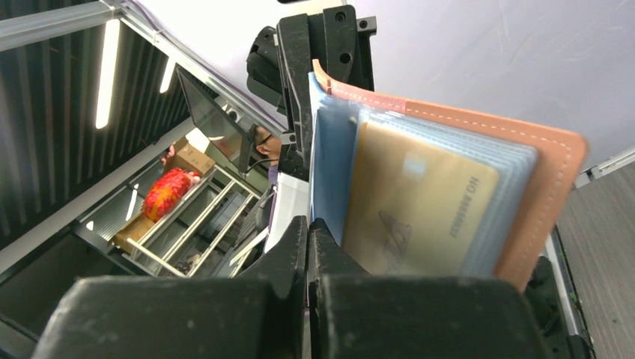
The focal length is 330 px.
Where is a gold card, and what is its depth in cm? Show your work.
Pixel: (421, 190)
Opposite edges: (351, 189), (473, 236)
Span in pixels = √((473 - 351)² + (236 - 189)²) = 131 px
Real span ≈ 5.6 cm
Distance = focal length · real span / span in pixels = 330 · 5.6 / 131 = 14.1 cm
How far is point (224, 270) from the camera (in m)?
3.869
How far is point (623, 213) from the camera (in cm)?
44.0
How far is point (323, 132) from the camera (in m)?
0.147
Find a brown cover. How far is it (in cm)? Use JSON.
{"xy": [558, 143], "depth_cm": 10.2}
